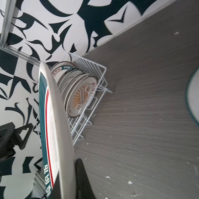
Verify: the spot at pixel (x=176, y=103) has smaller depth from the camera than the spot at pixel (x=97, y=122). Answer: yes
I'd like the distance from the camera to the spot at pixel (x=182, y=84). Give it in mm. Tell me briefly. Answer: Close to 338mm.
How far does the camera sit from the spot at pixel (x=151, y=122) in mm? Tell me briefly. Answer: Approximately 356mm.
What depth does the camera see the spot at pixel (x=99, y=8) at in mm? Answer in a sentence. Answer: The camera is 462mm from the spot at pixel (x=99, y=8).
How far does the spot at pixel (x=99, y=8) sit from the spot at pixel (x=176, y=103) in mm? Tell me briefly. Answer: Somewhere around 420mm.
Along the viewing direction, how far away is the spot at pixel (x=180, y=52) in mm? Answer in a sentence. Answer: It's about 358mm away.
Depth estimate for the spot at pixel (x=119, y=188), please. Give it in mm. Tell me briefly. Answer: Roughly 363mm from the viewpoint.
